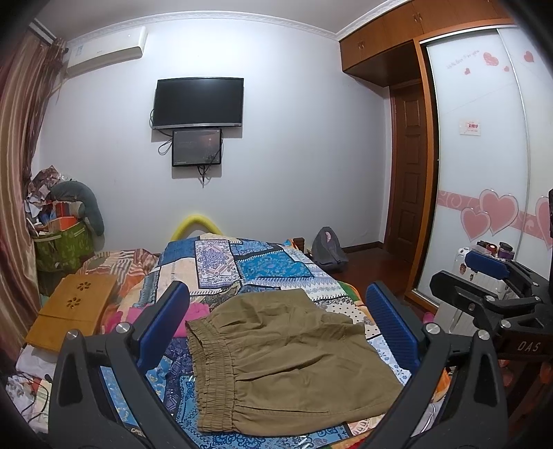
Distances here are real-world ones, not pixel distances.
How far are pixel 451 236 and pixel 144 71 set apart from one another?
8.781 feet

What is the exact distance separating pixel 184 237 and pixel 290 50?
2.023 meters

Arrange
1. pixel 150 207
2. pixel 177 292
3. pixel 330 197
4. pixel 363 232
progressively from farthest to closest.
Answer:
pixel 363 232 → pixel 330 197 → pixel 150 207 → pixel 177 292

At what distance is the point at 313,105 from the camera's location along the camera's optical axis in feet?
5.922

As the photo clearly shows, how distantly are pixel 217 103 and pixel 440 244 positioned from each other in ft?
6.453

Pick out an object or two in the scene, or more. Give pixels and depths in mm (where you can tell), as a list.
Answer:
- khaki pants (277,359): 333 mm
- wooden lap tray (73,311)
- patchwork bedspread (263,266): 842 mm

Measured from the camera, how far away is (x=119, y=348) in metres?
0.051

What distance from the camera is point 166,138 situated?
1.459 m

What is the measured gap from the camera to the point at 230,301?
0.544 meters

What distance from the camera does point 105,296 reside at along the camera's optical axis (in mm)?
609

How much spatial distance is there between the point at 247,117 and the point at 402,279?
6.740ft

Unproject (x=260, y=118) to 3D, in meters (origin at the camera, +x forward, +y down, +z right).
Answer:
(1.677, -0.904, -0.151)

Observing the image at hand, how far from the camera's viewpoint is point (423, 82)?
0.968 m

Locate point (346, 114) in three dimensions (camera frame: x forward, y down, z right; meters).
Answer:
(1.948, -1.142, 0.722)

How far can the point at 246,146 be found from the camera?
67.25 inches

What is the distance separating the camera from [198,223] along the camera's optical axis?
1705 mm

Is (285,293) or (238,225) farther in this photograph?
(238,225)

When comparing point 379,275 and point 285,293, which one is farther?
point 379,275
